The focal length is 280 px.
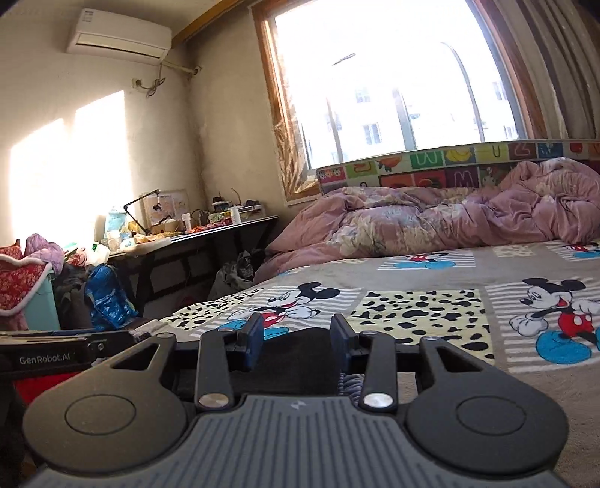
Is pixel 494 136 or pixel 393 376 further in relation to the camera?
pixel 494 136

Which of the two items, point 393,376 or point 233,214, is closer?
point 393,376

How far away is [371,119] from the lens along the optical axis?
1.425m

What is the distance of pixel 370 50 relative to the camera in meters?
1.309

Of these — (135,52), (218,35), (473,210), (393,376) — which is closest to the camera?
(393,376)

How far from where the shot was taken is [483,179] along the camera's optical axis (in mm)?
1121

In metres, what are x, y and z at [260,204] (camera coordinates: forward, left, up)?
(1.798, 0.235, 0.322)

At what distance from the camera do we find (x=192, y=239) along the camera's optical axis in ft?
4.105

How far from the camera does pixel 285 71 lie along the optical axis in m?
1.582

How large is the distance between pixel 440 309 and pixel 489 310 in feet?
0.335

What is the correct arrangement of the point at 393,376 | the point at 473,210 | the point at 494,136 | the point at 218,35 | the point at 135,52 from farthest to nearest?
the point at 218,35
the point at 135,52
the point at 494,136
the point at 473,210
the point at 393,376

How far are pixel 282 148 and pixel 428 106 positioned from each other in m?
0.927

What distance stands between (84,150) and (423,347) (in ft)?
6.247

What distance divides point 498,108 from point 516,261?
1054mm

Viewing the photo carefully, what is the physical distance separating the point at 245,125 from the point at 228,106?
0.248 metres

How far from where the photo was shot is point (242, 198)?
1.914 m

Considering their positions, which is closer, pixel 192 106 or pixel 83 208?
pixel 83 208

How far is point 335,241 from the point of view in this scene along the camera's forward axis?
3.840 feet

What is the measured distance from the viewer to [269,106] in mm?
1656

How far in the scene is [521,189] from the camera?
0.896 meters

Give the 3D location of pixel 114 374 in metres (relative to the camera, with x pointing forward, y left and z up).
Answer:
(0.055, 0.046, -0.031)

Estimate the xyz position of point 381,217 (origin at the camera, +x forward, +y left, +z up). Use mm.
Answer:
(1115, -349, 150)

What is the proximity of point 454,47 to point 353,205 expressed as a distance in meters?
1.174
